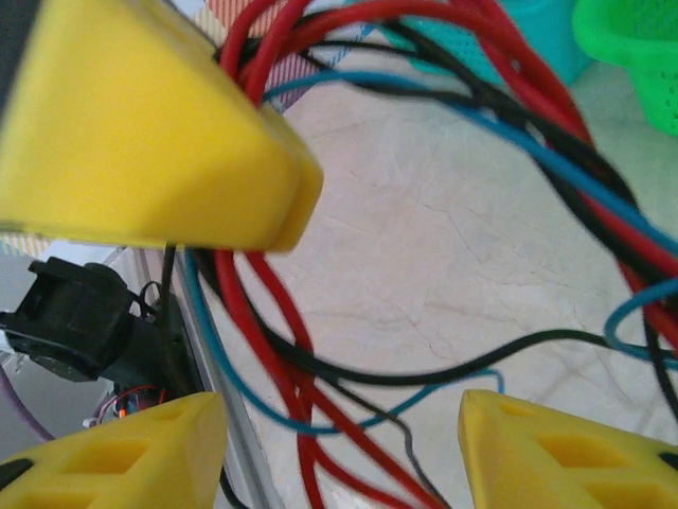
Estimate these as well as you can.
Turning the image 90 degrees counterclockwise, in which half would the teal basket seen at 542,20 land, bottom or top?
Top.
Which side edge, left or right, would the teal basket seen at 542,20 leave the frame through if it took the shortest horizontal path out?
Right.
